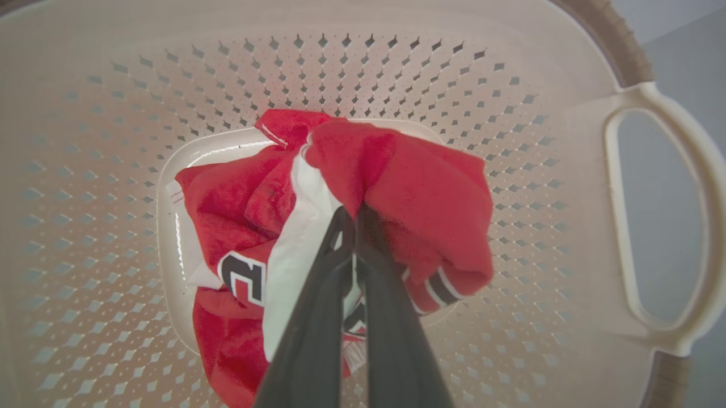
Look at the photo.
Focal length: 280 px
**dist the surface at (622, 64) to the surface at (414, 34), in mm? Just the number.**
98

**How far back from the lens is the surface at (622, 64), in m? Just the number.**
0.122

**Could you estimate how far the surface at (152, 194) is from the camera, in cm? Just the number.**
19.9

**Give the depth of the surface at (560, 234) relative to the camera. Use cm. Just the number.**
17.1

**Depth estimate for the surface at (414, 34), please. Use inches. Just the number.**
5.5

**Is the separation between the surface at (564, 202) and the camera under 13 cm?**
No.

